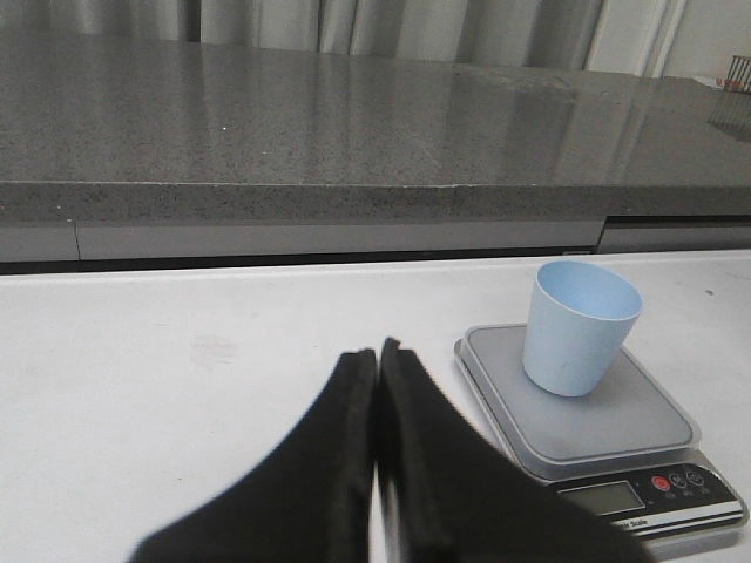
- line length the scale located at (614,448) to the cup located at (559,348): 7.6 centimeters
